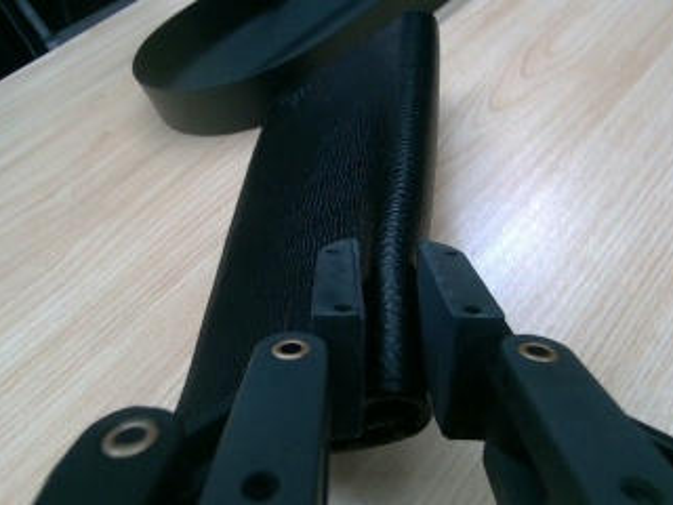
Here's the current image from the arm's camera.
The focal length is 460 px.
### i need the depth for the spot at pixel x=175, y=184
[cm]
25.0 cm

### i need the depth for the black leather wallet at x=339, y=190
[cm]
15.9 cm

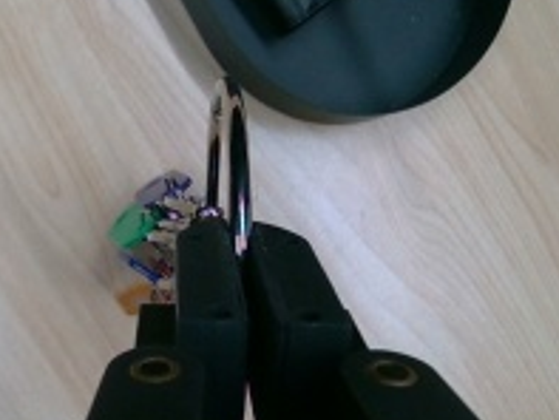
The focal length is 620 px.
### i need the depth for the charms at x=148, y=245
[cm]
27.3 cm

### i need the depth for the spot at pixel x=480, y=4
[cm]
32.8 cm

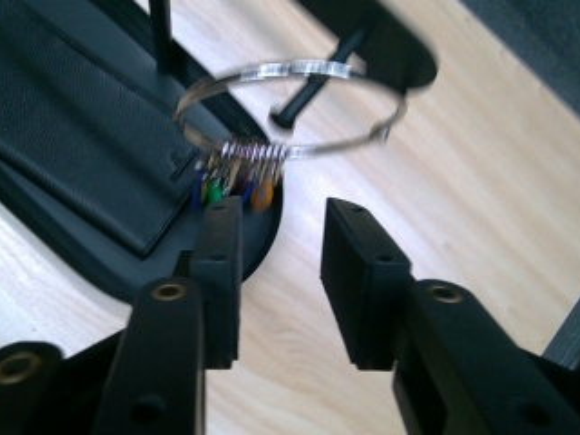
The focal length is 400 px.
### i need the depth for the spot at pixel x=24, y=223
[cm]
25.3 cm

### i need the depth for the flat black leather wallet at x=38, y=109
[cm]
25.3 cm

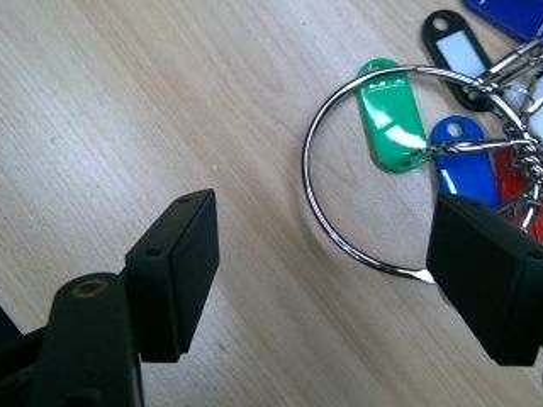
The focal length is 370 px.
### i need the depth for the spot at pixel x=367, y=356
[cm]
14.3 cm

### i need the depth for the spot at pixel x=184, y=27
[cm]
15.2 cm

